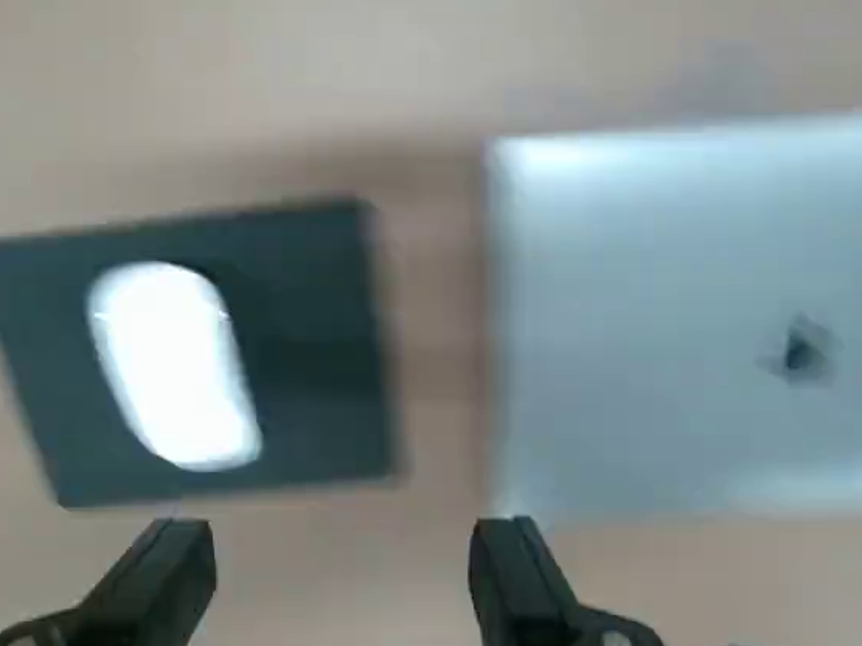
est. distance the laptop seen at (676, 305) to the mouse seen at (177, 362) ... 9.8 inches
the mouse seen at (177, 362) grip opening ... 2.9 inches
